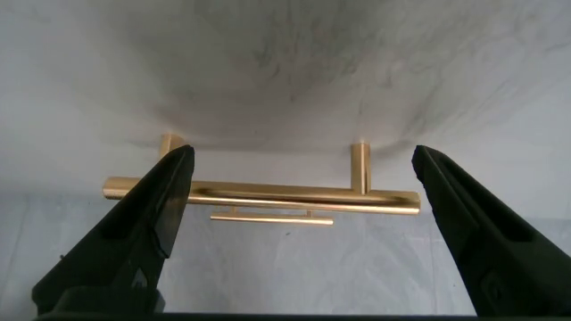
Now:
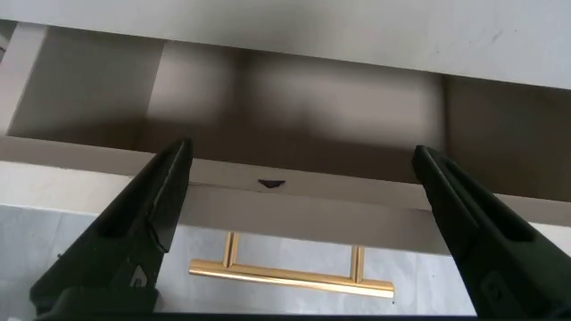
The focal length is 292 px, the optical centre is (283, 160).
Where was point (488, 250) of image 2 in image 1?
on the gripper
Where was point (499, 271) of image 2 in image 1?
on the gripper
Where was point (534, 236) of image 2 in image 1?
on the gripper
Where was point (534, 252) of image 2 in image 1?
on the gripper
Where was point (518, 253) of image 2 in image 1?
on the gripper
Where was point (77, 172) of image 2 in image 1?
out of view
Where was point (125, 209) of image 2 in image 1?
on the gripper
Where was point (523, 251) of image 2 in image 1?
on the gripper
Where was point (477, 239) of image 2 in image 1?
on the gripper
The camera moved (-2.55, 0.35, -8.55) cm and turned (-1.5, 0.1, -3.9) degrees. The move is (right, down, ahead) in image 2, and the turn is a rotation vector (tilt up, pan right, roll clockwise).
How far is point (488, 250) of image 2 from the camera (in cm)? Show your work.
In image 1: it moves with the camera, so can't triangulate
Depth ≈ 8.3 cm
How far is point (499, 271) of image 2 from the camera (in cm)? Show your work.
In image 1: it moves with the camera, so can't triangulate
Depth ≈ 7.8 cm
